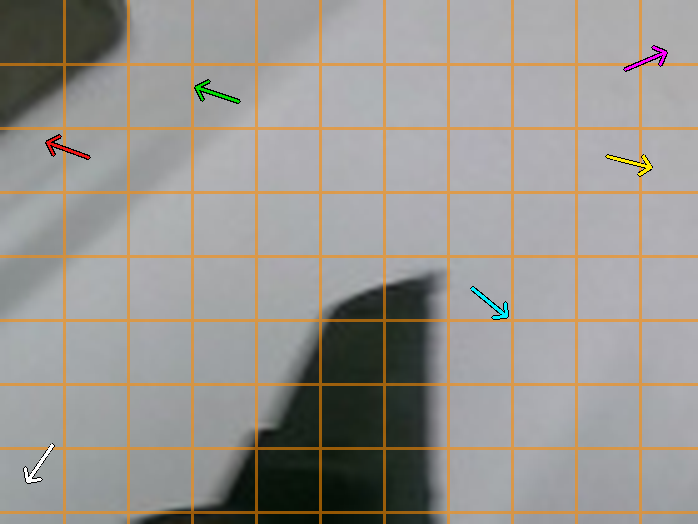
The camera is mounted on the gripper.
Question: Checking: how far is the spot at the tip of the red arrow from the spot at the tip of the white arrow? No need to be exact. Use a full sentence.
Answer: The distance from the spot at the tip of the red arrow to the spot at the tip of the white arrow is 71 millimeters.

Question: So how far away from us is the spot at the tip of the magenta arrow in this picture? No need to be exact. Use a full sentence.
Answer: The spot at the tip of the magenta arrow lies at roughly 228 millimeters from the camera.

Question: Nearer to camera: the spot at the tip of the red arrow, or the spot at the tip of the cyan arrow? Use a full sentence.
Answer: Of the spot at the tip of the red arrow and the spot at the tip of the cyan arrow, the lower depth value goes to the spot at the tip of the cyan arrow.

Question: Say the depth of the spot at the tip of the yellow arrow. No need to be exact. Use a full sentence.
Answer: Judging by eye, the spot at the tip of the yellow arrow is 207 millimeters from the camera.

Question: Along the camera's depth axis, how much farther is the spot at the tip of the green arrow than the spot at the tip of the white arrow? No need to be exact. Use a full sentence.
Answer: With the spot at the tip of the white arrow set to zero depth, the spot at the tip of the green arrow sits at 54 millimeters.

